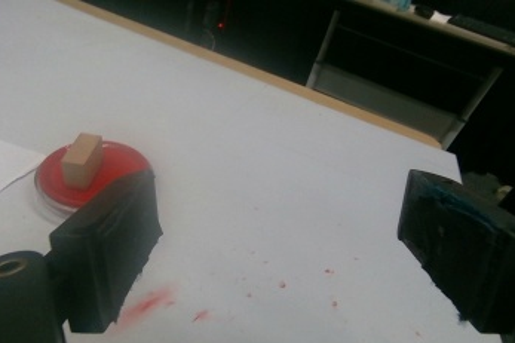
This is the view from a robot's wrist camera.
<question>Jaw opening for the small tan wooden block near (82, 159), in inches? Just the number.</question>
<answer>0.9</answer>
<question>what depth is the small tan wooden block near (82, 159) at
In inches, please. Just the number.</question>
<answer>8.3</answer>
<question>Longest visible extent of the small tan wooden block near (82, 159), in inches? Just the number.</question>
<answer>1.6</answer>
